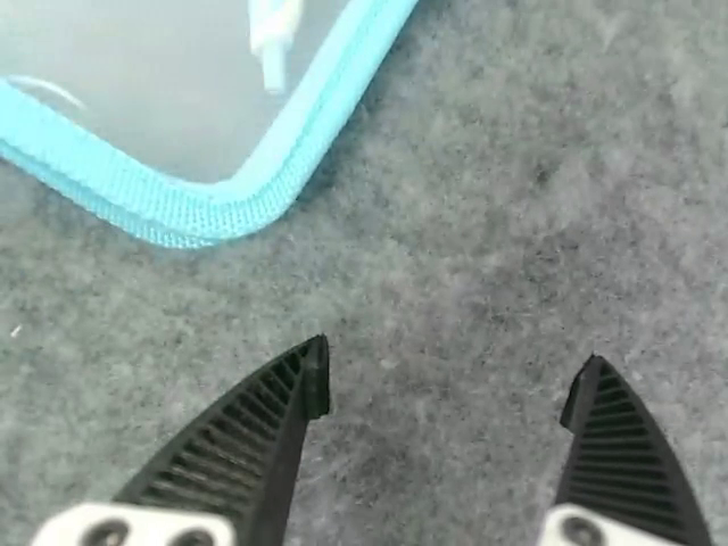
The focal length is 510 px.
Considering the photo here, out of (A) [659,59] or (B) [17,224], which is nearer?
(B) [17,224]

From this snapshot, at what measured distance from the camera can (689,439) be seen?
0.151 metres

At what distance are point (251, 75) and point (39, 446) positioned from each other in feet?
0.353

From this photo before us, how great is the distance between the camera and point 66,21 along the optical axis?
0.131 m

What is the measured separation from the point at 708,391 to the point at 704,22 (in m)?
0.115

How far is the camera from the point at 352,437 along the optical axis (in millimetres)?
136

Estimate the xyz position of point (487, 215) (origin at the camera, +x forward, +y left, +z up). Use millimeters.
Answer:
(145, -32, 16)

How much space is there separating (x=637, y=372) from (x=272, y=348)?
0.343 feet

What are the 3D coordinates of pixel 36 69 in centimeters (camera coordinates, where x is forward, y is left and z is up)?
(12.9, 8.5, 5.1)

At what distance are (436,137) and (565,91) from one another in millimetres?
42

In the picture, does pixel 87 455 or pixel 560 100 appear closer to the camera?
pixel 87 455

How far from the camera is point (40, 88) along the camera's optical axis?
129mm

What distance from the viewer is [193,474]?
0.087 metres

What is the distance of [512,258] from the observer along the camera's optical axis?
0.146 m

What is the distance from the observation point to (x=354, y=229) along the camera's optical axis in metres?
0.140

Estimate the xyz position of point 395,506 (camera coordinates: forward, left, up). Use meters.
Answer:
(0.137, -0.006, -0.062)

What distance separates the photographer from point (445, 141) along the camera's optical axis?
0.145 m

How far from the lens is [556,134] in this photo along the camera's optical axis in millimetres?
150

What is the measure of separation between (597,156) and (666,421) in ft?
0.262

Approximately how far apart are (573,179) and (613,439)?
0.078 meters
